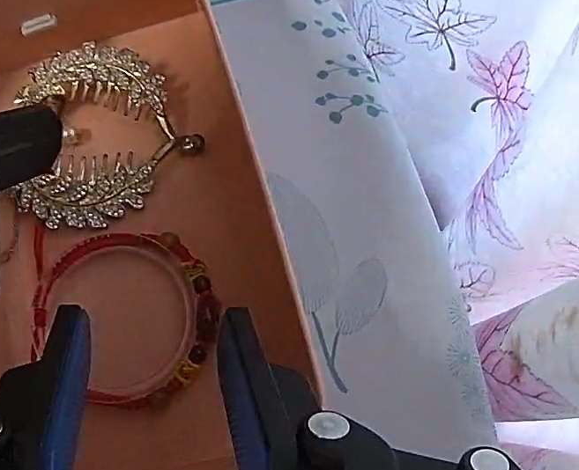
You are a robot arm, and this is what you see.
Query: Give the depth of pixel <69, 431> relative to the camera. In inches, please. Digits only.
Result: 3.2
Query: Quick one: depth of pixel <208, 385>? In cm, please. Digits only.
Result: 16.9
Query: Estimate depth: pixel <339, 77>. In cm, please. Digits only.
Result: 20.7
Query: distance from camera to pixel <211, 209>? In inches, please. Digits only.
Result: 7.4
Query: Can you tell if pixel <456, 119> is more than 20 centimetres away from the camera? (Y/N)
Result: Y.
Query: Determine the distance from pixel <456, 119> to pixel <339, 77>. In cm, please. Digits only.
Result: 27.8
